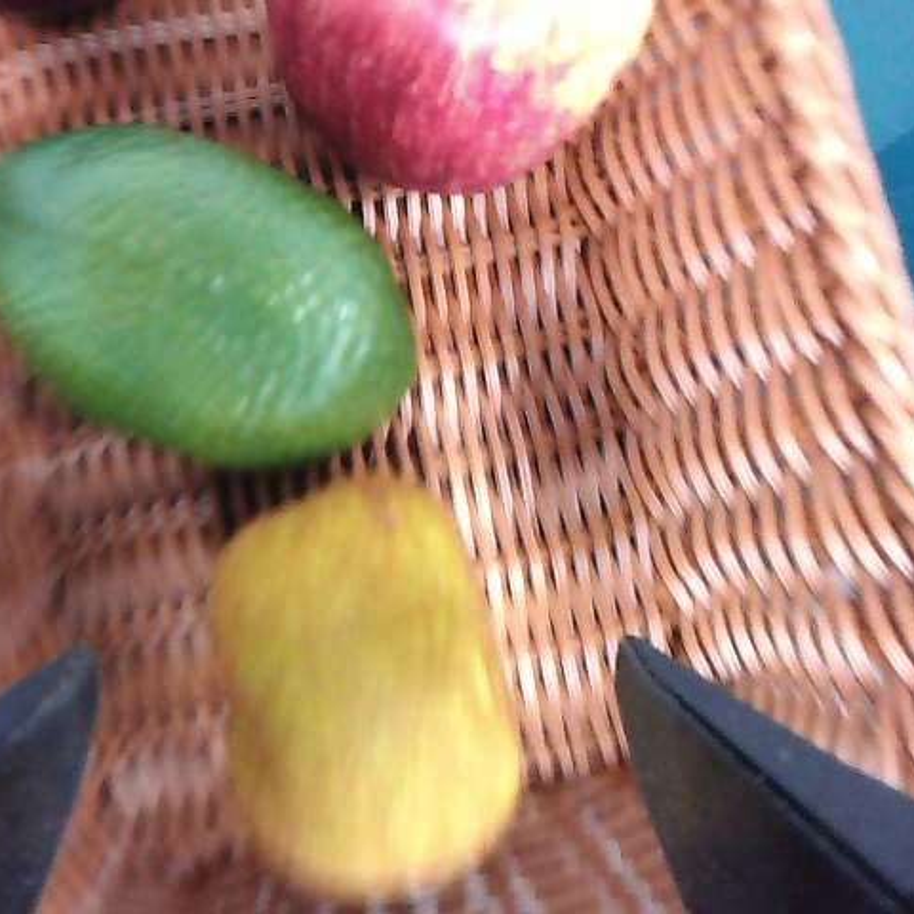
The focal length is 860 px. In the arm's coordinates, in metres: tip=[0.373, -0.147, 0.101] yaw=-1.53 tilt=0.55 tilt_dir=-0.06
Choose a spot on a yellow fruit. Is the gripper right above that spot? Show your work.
Yellow fruit: at (366, 705)
Spot straight below the gripper: (360, 660)
Error right in the image ≈ 0.002 m
Error up in the image ≈ -0.007 m
Image right, in the arm's axes = (cos(yaw), sin(yaw)) = (cos(-1.53), sin(-1.53)) = (0.041, -0.999)
Image up, in the arm's axes = (-sin(yaw), cos(yaw)) = (0.999, 0.041)
Move = error right × image right + error up × image up = 0.002 × (0.041, -0.999) + (-0.007) × (0.999, 0.041) = (-0.007, -0.002) m
Goal = tip + move = (0.373, -0.147) + (-0.007, -0.002) = (0.366, -0.149) m
Length of the move = √((-0.007)² + (-0.002)²) = 0.007 m
Lined up (within 0.02 m)? 0.007 < 0.02, so yes
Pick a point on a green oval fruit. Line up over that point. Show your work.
Green oval fruit: at (195, 298)
Spot straight below the gripper: (360, 660)
Error right in the image ≈ -0.028 m
Error up in the image ≈ 0.059 m
Image right, in the arm's axes = (cos(yaw), sin(yaw)) = (cos(-1.53), sin(-1.53)) = (0.041, -0.999)
Image up, in the arm's axes = (-sin(yaw), cos(yaw)) = (0.999, 0.041)
Move = error right × image right + error up × image up = -0.028 × (0.041, -0.999) + 0.059 × (0.999, 0.041) = (0.058, 0.030) m
Goal = tip + move = (0.373, -0.147) + (0.058, 0.030) = (0.431, -0.117) m
Length of the move = √(0.058² + 0.030²) = 0.065 m
Lined up to begin with (within 0.02 m)? 0.065 ≥ 0.02, so no
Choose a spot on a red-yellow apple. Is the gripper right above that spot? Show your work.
Red-yellow apple: at (452, 75)
Spot straight below the gripper: (360, 660)
Error right in the image ≈ 0.015 m
Error up in the image ≈ 0.096 m
Image right, in the arm's axes = (cos(yaw), sin(yaw)) = (cos(-1.53), sin(-1.53)) = (0.041, -0.999)
Image up, in the arm's axes = (-sin(yaw), cos(yaw)) = (0.999, 0.041)
Move = error right × image right + error up × image up = 0.015 × (0.041, -0.999) + 0.096 × (0.999, 0.041) = (0.097, -0.011) m
Goal = tip + move = (0.373, -0.147) + (0.097, -0.011) = (0.470, -0.158) m
Length of the move = √(0.097² + (-0.011)²) = 0.098 m
Lined up (within 0.02 m)? 0.098 ≥ 0.02, so no
